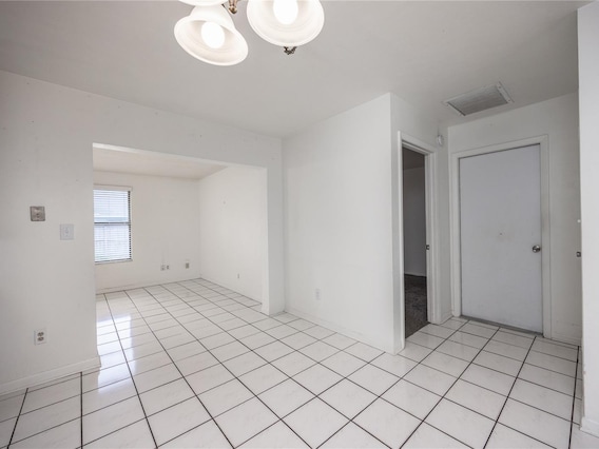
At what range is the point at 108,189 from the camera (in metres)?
5.51

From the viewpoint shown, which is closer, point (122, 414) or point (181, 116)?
point (122, 414)

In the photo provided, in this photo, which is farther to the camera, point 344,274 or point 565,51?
point 344,274

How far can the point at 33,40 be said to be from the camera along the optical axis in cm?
185

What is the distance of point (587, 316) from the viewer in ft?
4.93

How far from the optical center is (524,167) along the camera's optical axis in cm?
287

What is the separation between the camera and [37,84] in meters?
2.34

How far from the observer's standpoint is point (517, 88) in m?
2.39

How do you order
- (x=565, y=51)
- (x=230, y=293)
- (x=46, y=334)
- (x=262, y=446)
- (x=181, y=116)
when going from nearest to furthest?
(x=262, y=446)
(x=565, y=51)
(x=46, y=334)
(x=181, y=116)
(x=230, y=293)

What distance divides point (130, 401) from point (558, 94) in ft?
15.3

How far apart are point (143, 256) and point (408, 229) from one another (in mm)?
6090

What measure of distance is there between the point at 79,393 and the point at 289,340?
179cm

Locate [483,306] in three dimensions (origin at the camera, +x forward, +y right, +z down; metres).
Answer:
(3.20, 2.32, 1.02)

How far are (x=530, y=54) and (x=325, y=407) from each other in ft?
9.89

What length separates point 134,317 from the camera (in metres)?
3.90

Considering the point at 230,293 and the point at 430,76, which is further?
the point at 230,293

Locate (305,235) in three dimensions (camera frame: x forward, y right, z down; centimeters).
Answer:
(355, 9, 15)

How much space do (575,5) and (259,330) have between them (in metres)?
3.78

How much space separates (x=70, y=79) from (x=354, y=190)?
272cm

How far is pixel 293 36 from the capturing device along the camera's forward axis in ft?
3.71

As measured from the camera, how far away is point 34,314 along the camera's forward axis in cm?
232

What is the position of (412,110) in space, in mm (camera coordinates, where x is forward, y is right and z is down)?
(2791, 1231, -1233)

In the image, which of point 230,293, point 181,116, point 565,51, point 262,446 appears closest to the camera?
point 262,446
